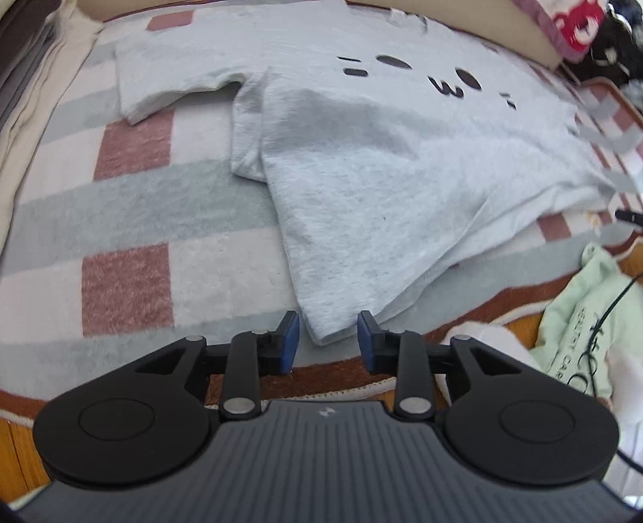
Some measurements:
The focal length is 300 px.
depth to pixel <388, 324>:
7.8in
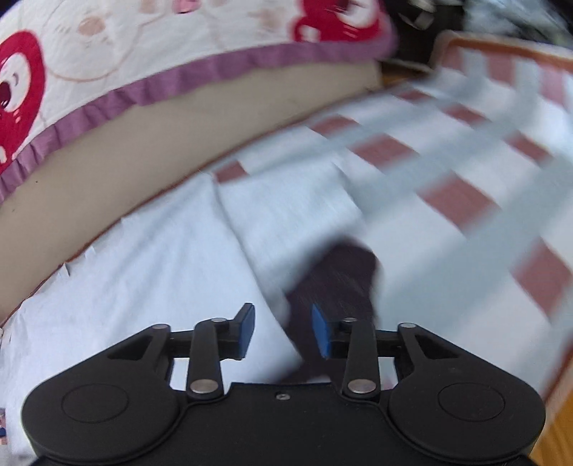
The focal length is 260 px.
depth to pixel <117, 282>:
12.0in
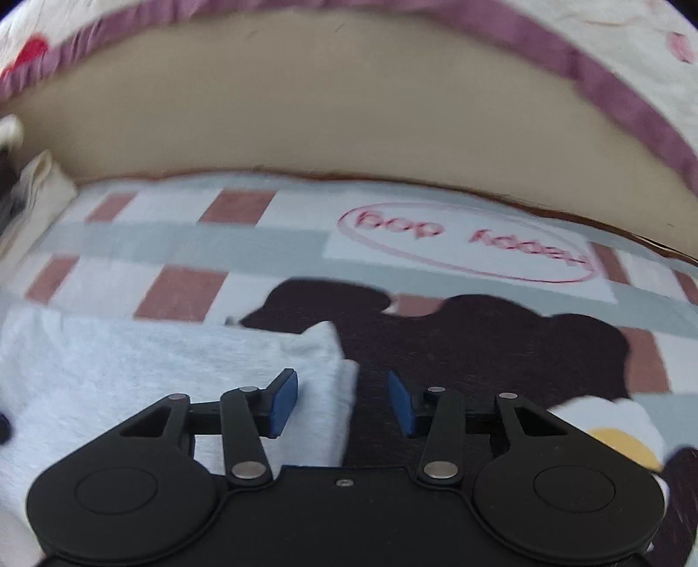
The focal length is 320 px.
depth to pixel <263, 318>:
10.4in
